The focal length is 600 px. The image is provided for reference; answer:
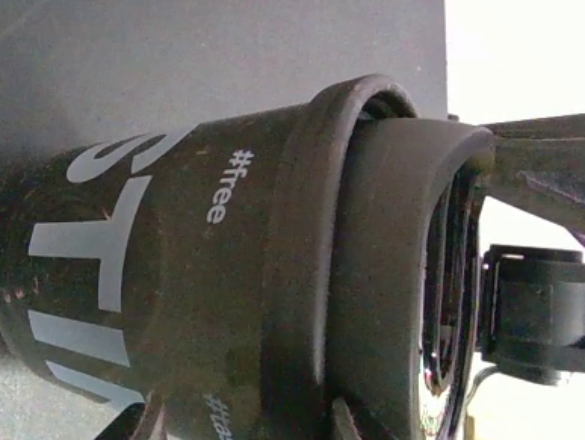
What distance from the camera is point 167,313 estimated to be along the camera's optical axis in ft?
0.34

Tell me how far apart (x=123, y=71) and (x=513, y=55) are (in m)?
0.56

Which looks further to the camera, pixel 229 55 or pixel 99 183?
pixel 229 55

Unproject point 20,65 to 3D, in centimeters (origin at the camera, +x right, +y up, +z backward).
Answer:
(-7.0, 4.0, -14.7)

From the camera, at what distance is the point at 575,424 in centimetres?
266.7

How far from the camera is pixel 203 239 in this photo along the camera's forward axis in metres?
0.10

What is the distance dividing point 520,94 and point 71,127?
0.60 m

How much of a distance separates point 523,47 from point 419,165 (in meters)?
0.61

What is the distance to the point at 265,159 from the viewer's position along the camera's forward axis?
10.2cm

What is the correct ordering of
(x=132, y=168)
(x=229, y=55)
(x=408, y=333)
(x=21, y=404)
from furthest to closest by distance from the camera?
1. (x=229, y=55)
2. (x=21, y=404)
3. (x=132, y=168)
4. (x=408, y=333)

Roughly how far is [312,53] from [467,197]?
0.21m

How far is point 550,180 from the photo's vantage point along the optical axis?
0.14m

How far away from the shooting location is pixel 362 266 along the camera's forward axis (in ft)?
0.30

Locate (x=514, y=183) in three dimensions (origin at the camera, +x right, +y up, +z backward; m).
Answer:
(0.050, 0.008, -0.138)

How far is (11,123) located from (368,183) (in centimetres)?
9.8

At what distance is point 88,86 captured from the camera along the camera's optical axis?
0.17 metres

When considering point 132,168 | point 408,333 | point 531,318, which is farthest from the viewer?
point 531,318

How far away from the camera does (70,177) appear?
0.14 m

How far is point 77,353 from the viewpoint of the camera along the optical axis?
121 mm

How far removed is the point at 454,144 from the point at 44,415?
132mm

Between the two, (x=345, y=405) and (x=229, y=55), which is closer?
(x=345, y=405)

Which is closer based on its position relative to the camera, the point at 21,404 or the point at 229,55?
the point at 21,404

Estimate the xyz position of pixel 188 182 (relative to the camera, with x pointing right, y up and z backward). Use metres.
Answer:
(-0.019, 0.007, -0.109)
